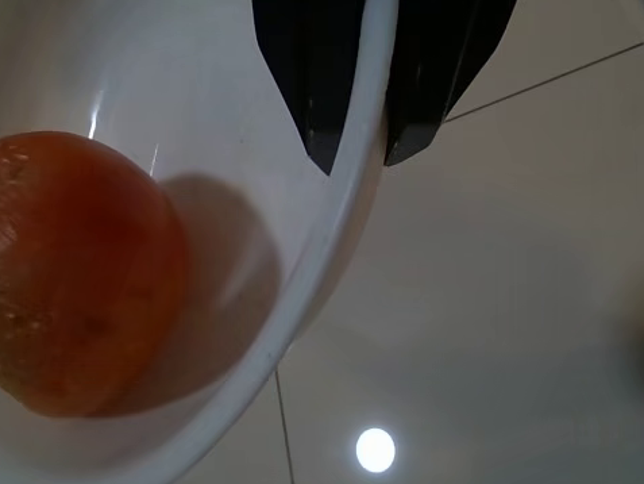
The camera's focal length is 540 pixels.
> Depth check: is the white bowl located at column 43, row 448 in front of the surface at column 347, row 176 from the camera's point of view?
Nope
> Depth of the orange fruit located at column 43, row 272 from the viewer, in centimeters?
Approx. 10.8 cm
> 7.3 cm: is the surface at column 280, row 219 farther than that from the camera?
Yep
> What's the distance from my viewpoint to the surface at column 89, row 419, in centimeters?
Approx. 12.4 cm
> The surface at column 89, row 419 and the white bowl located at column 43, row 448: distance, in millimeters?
Approx. 11 mm
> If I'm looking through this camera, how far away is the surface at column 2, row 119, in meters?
Approx. 0.169 m
